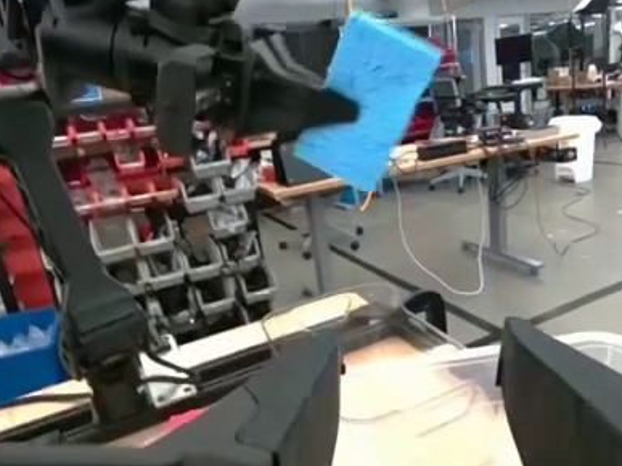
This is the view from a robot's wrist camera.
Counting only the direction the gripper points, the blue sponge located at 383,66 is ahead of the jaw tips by 10.1 in.
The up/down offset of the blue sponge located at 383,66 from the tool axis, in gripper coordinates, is 2.0 in up.
